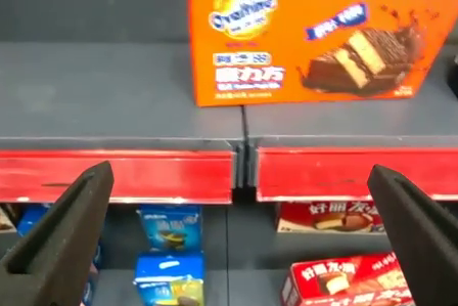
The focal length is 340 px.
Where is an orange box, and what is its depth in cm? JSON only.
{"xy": [315, 50], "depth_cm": 23.1}
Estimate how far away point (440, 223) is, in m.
0.09
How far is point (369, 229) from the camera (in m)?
0.65
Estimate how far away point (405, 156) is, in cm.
23.4
